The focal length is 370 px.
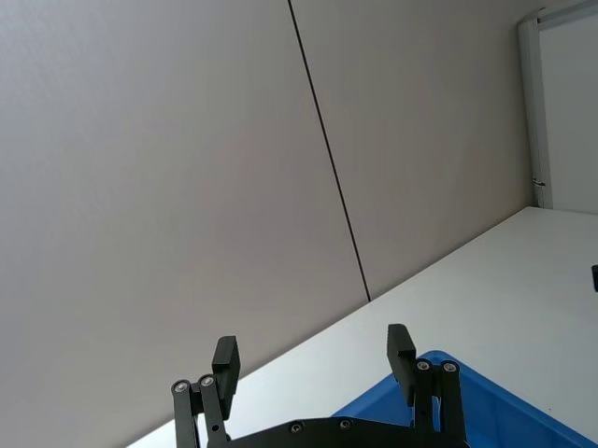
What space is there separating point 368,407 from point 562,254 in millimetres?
440

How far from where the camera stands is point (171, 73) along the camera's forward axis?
42.6 cm

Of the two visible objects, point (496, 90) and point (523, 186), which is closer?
point (496, 90)

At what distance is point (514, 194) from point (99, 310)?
748 millimetres

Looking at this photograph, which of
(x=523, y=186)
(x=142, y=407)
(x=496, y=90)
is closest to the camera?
(x=142, y=407)

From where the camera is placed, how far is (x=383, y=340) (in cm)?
50.8

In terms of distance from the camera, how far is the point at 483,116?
661 mm

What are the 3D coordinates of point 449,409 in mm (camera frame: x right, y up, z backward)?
(58, -74, -141)

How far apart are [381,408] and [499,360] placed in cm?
17.6

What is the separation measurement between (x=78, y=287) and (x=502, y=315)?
52.3 cm

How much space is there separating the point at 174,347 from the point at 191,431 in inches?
14.27

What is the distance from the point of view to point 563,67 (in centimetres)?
60.5

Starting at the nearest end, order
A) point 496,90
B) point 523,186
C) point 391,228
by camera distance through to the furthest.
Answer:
point 391,228 → point 496,90 → point 523,186

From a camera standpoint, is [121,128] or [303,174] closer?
[121,128]

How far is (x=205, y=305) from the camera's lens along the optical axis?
1.580 ft

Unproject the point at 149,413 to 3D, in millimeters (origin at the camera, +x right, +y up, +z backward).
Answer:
(-191, -248, -464)

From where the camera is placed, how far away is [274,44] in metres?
0.478

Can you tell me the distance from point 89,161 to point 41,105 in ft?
0.223

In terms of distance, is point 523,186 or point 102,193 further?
point 523,186

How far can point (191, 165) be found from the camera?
0.450 m

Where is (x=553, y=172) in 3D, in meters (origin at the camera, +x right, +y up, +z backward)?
(0.474, 0.087, -0.683)

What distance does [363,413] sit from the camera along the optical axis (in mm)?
324

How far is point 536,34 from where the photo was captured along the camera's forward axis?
0.616 m
